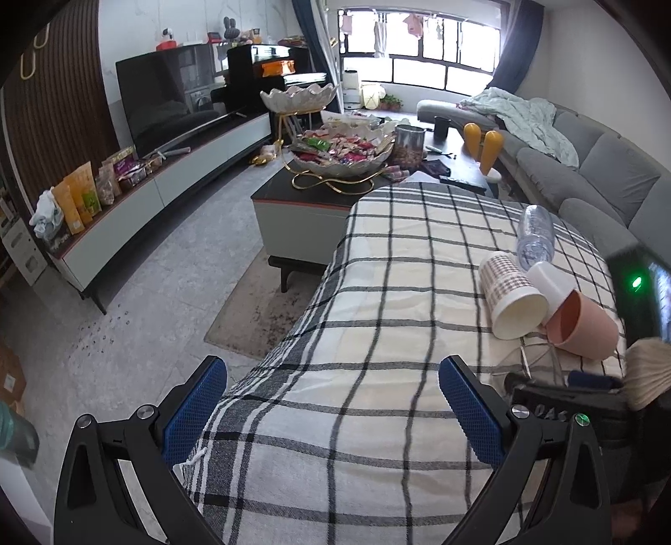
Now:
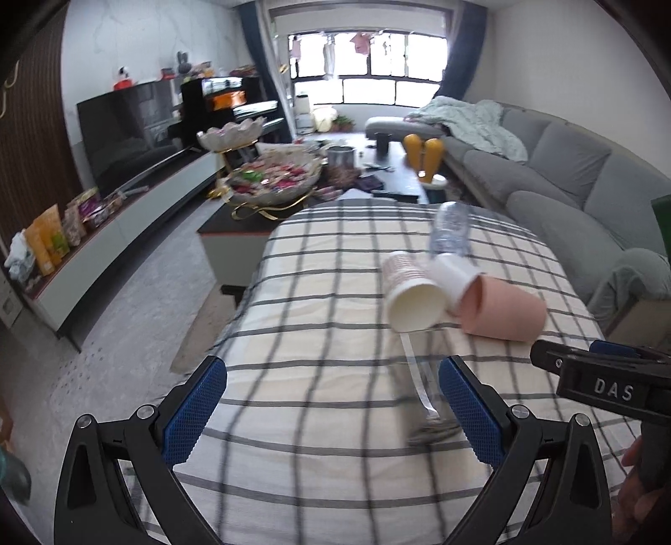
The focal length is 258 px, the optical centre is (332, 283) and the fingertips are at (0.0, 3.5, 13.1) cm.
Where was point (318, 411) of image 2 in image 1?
[425, 422]
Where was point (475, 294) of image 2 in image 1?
[566, 308]
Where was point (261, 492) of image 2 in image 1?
[371, 516]
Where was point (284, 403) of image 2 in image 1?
[389, 411]
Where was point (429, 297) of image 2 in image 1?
[537, 308]
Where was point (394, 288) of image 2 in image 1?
[505, 292]
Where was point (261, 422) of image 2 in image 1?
[366, 434]
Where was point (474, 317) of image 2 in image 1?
[565, 331]
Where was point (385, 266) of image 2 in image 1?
[486, 266]
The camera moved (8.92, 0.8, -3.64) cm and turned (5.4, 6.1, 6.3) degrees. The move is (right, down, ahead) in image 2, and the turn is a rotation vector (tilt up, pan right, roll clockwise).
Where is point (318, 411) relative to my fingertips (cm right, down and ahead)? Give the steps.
In image 1: (425, 422)
Lens distortion: too large to triangulate
Depth ≈ 22.7 cm
Right of the camera ≈ -1.4 cm
Down from the camera ≈ 12.3 cm
From the fingertips = (right, down, depth) - fingertips = (-1.4, 12.3, 22.7) - (0.0, 3.5, 13.1) = (-1.4, 8.8, 9.6) cm
Is that point where the fingertips would close? no
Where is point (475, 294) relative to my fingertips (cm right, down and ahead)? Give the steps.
In image 1: (566, 308)
Lens distortion: too large to triangulate
Depth ≈ 27.7 cm
Right of the camera ≈ 17.3 cm
Down from the camera ≈ 1.3 cm
From the fingertips = (right, down, depth) - fingertips = (17.3, 1.3, 27.7) - (0.0, 3.5, 13.1) = (17.3, -2.2, 14.6) cm
Is that point where the fingertips would close? no
